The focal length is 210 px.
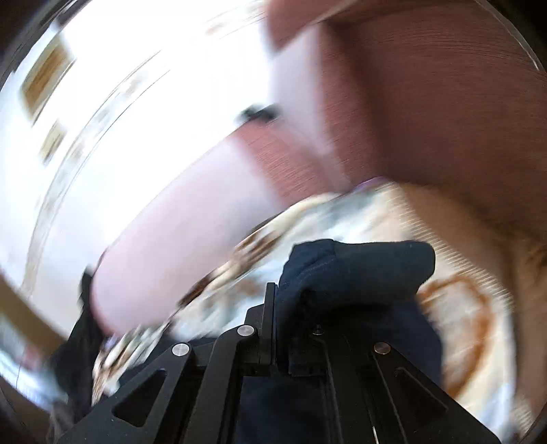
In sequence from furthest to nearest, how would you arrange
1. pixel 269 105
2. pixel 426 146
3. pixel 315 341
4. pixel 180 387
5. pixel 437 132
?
pixel 269 105
pixel 426 146
pixel 437 132
pixel 315 341
pixel 180 387

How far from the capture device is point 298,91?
13.93 inches

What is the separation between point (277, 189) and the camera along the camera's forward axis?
36.7 centimetres

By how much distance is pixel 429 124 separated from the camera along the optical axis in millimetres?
240

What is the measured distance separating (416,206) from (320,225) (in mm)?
139

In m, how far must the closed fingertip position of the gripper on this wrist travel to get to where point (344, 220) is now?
0.167

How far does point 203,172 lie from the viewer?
38.0 cm

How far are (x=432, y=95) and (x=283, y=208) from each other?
326mm

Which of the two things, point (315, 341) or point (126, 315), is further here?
point (126, 315)

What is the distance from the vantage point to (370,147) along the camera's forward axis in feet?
1.204

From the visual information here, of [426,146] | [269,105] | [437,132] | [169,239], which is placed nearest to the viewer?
[437,132]

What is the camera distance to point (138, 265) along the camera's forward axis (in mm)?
385

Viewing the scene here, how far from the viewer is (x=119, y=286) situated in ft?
1.295

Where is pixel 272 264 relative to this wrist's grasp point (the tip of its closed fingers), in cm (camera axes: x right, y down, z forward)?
(-0.8, 1.0, 18.7)

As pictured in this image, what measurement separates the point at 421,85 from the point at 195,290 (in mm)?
546

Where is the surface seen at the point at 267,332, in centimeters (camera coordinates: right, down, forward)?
(-0.4, 3.9, 7.7)

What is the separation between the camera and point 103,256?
419 millimetres

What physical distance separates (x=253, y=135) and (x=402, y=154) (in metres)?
0.302

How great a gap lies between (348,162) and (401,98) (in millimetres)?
170

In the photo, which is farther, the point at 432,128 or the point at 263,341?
the point at 432,128

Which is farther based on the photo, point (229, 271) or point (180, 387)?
point (229, 271)

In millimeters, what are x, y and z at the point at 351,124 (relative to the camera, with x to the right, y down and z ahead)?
(137, -204, 336)

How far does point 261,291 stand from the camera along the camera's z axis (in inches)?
12.14

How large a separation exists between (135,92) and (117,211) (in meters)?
0.392

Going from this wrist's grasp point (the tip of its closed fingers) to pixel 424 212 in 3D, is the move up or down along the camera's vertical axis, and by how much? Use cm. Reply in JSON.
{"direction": "up", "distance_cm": 6.4}

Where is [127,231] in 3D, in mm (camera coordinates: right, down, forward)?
(-350, -7, 402)

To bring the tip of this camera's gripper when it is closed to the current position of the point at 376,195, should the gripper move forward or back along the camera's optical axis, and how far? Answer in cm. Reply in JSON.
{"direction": "forward", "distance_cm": 11.8}
